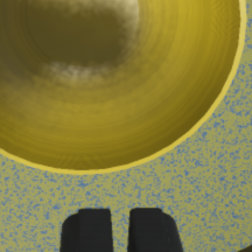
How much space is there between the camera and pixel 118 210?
327mm

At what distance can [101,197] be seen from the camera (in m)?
0.319

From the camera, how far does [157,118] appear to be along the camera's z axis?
25.3 cm

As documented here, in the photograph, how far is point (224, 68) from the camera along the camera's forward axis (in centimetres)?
22.4

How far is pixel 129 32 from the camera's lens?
9.90 inches
